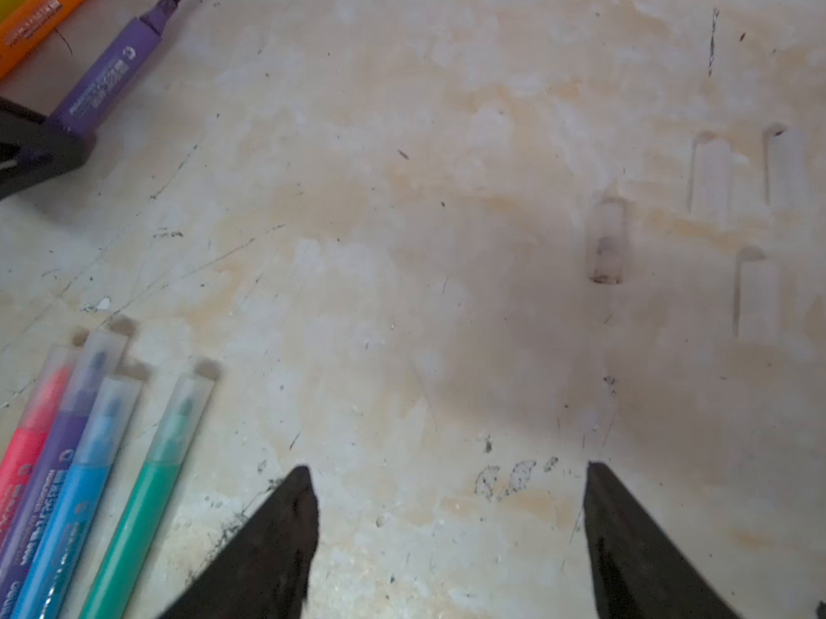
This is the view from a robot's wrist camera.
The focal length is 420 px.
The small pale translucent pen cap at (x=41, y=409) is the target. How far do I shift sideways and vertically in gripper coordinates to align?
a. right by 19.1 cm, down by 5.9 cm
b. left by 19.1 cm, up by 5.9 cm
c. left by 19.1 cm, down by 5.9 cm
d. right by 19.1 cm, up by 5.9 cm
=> c.
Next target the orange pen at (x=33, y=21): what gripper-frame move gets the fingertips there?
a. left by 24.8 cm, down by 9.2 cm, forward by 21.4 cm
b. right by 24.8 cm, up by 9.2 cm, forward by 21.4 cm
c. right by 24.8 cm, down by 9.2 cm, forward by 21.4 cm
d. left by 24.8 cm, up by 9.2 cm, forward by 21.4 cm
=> d.
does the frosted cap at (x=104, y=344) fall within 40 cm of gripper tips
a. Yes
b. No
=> a.
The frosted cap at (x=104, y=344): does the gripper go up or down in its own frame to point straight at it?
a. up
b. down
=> b.
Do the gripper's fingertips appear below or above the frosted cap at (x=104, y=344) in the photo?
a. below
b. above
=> a.
